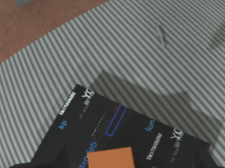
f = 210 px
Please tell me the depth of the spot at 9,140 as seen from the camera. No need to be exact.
315 mm.
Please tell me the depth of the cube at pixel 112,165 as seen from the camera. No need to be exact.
206 mm.
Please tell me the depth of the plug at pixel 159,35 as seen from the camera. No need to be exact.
359 mm.
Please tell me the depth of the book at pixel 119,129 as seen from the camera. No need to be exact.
270 mm.
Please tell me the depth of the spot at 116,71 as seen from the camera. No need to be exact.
346 mm.
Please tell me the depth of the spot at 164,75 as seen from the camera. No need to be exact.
332 mm.
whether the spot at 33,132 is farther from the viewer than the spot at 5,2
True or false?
False.
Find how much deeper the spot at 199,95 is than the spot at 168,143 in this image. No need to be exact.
55 mm.
